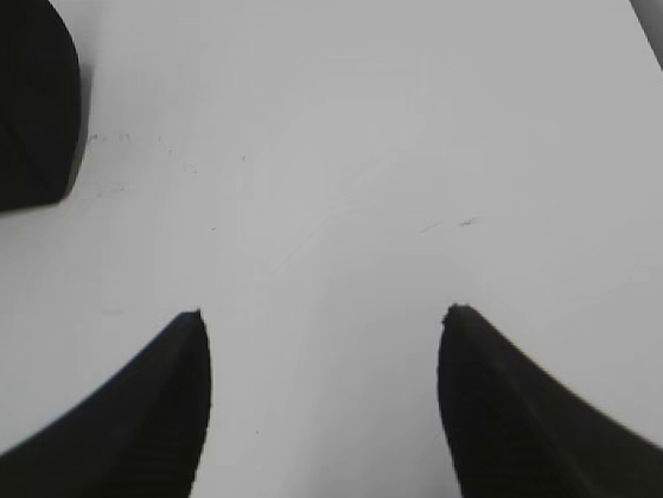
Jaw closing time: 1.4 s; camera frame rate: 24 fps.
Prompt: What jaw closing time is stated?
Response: The stated jaw closing time is 1.4 s.

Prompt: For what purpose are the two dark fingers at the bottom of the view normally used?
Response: Gripping and holding objects

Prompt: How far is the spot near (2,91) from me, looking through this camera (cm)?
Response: 34.4 cm

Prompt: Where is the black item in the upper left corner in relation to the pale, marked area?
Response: On the pale surface

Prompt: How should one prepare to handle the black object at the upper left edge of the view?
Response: Move the camera until the whole object is visible before attempting to handle it.

